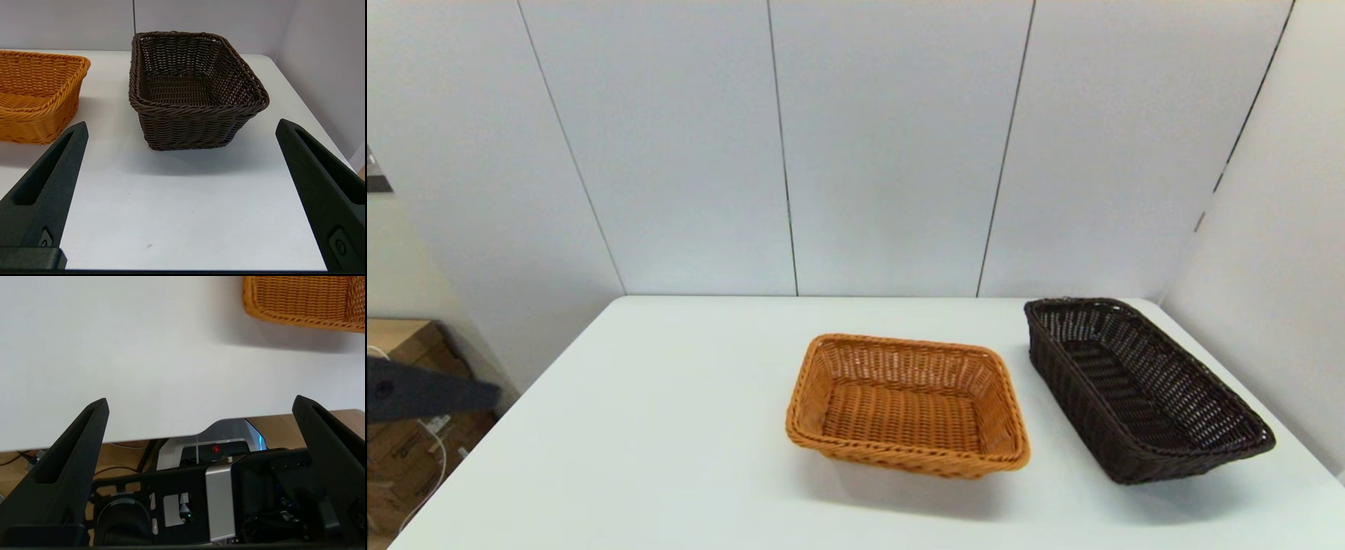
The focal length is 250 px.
range to the brown basket at x=194, y=91 ... 534 mm.
more remote of the surface at x=52, y=108 and the surface at x=129, y=149 ... The surface at x=129, y=149.
the surface at x=278, y=212/the surface at x=290, y=133 farther from lens ... The surface at x=278, y=212.
